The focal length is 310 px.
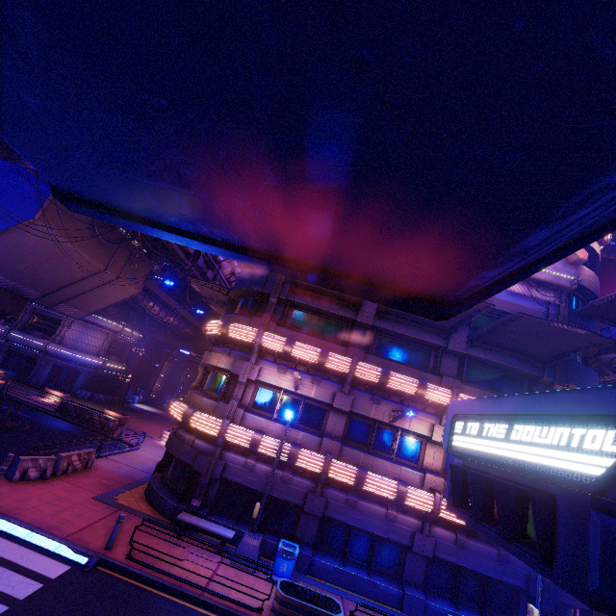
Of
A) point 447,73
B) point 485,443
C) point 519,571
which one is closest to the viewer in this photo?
point 447,73

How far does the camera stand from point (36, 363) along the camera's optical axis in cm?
3409

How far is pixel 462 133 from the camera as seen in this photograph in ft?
3.24

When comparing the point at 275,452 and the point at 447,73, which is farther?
the point at 275,452

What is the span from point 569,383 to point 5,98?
69.4 ft

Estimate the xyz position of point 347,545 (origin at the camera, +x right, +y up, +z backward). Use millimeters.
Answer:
(1780, -10574, -13727)

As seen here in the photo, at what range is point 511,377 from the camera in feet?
54.7

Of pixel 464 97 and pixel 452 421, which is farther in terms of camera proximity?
pixel 452 421

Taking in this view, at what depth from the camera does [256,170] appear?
4.78 ft

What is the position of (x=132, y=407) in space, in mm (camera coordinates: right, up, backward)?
(-22812, -12938, -40000)

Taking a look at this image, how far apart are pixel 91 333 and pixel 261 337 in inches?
1207

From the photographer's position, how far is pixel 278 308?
1759 centimetres

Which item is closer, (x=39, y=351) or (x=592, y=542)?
(x=592, y=542)

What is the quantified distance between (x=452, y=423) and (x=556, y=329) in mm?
11135

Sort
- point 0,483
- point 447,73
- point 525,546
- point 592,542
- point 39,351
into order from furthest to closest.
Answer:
point 39,351 → point 0,483 → point 525,546 → point 592,542 → point 447,73

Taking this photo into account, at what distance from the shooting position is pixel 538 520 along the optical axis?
2.78 metres

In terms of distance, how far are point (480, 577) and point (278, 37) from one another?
19772 millimetres

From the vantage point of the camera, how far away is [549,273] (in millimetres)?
16703

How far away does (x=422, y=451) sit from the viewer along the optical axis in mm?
15312

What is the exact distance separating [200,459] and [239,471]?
1.89 metres

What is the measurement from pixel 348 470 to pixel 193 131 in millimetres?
15027

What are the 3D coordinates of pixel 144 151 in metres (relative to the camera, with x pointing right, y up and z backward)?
(-0.84, 0.81, -1.59)

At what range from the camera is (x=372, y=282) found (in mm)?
2146
